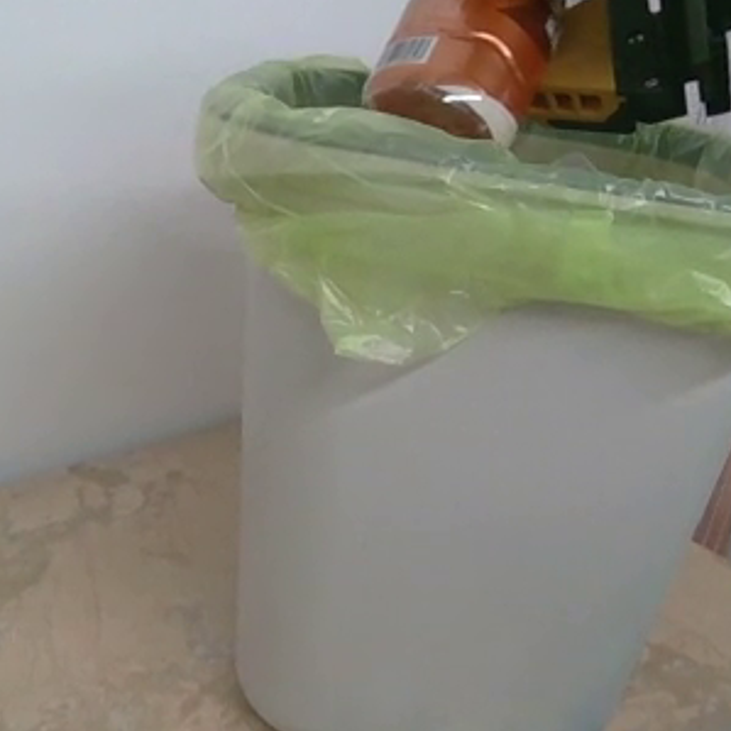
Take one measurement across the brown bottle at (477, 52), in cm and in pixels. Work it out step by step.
Physical span ≈ 5.8 cm
Opposite edges: (396, 27), (543, 73)
Span in pixels = sqrt((543 - 396)^2 + (73 - 27)^2) = 154 px
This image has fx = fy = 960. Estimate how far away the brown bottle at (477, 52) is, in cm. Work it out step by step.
Distance = focal length * physical span / span in pixels = 960 * 5.8 / 154 = 36.2 cm
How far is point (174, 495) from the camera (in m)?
0.692
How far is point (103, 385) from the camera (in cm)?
71.7
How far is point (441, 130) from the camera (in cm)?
31.5
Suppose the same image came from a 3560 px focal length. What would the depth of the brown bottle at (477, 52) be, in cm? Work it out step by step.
Distance = focal length * physical span / span in pixels = 3560 * 5.8 / 154 = 134.1 cm
